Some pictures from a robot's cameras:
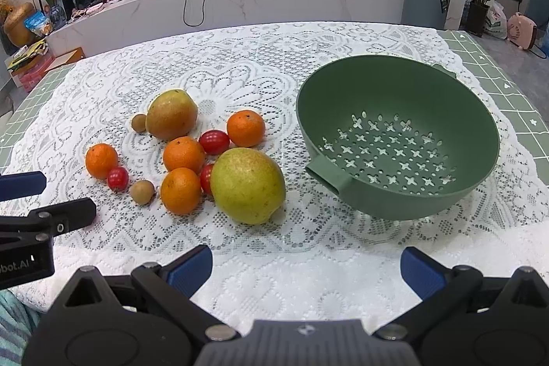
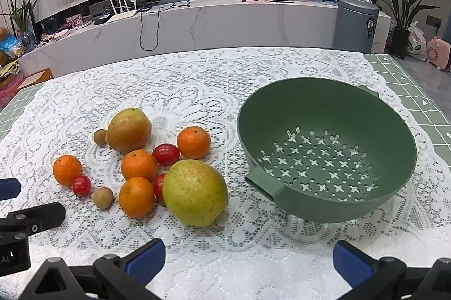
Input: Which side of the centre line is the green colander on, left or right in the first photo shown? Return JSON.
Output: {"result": "right"}
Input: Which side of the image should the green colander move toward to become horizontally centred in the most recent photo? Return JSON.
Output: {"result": "left"}
